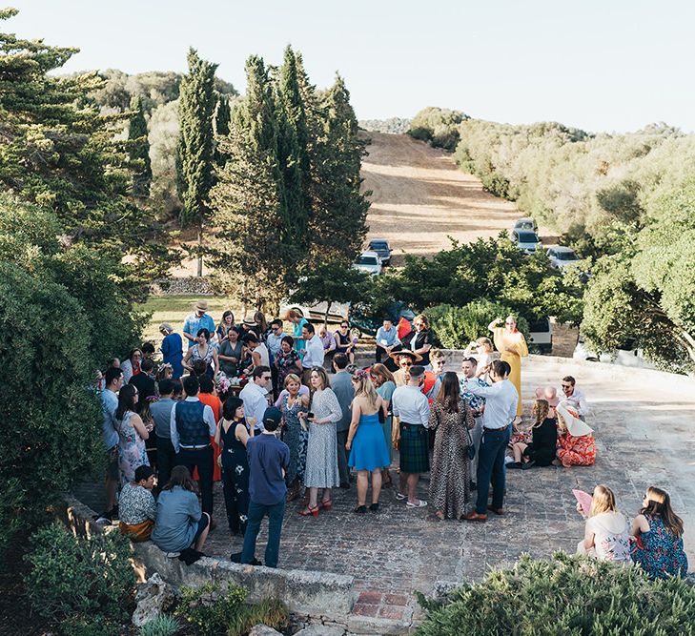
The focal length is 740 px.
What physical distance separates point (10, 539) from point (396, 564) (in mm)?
4376

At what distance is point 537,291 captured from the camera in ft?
66.3

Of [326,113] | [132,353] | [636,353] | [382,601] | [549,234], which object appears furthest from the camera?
[549,234]

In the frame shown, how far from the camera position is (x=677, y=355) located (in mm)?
19719

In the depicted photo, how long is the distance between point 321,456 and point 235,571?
1889mm

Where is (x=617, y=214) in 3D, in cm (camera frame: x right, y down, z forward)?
(1489, -573, 4075)

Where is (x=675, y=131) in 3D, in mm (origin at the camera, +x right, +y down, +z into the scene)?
(28085, -16002, 63250)

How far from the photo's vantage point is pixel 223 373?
36.9 feet

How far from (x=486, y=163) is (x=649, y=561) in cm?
6579

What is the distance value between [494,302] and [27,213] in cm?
1271

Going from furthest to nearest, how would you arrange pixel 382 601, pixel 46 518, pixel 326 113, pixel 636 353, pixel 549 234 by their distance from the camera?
pixel 549 234 → pixel 326 113 → pixel 636 353 → pixel 46 518 → pixel 382 601

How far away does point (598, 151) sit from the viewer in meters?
48.8

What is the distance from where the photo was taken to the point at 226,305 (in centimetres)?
3338

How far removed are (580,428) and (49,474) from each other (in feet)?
21.8

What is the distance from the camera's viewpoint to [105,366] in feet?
32.2

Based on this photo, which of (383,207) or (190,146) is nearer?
(190,146)

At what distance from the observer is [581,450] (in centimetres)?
1005

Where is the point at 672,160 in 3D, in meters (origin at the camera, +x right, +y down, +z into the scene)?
(17.39, -8.41, 39.50)

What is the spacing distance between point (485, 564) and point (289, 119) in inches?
1111

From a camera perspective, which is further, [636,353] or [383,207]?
[383,207]

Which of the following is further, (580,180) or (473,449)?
(580,180)

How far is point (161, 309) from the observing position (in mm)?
31984

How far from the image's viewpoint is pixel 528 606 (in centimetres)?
527
